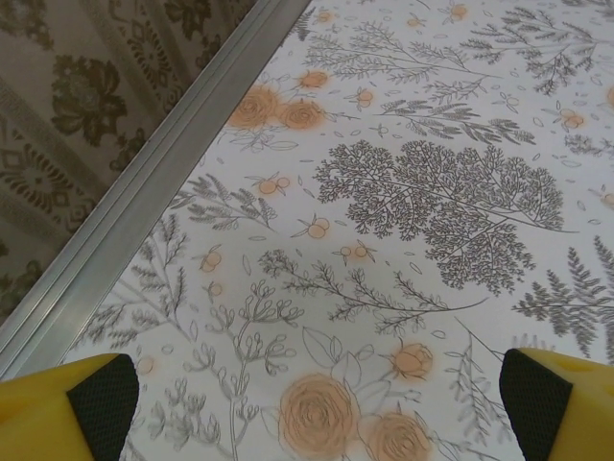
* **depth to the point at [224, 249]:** 235mm.
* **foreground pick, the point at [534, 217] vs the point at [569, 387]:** The point at [569, 387].
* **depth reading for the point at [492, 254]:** 219mm.
